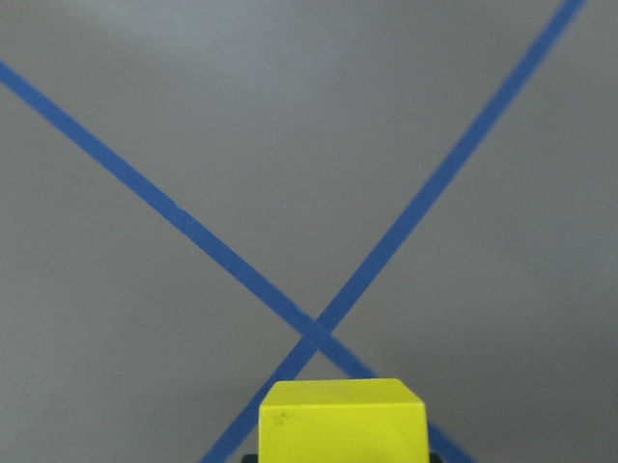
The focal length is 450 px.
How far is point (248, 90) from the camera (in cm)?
25.6
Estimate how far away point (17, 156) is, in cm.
25.3
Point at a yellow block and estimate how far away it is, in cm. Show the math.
Position in the image: (346, 420)
Opposite edges: (259, 421), (426, 421)
Size in pixels = 426 - 259 = 167 px
True size ≈ 5.3 cm
Depth = focal length · true size / size in pixels = 450 · 5.3 / 167 = 14.3 cm
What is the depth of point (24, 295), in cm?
23.8
